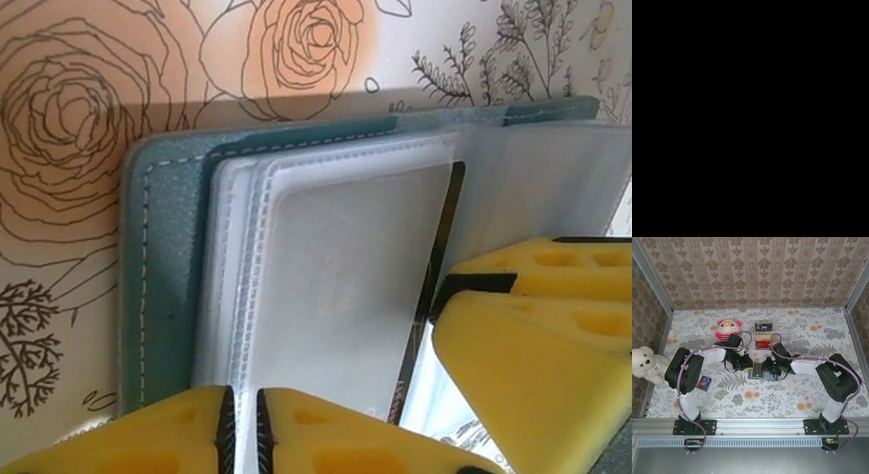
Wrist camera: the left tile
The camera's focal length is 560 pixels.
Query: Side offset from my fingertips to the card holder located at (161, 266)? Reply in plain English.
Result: The lateral shift required before the jaws line up with the card holder located at (161, 266) is 13 millimetres to the left.
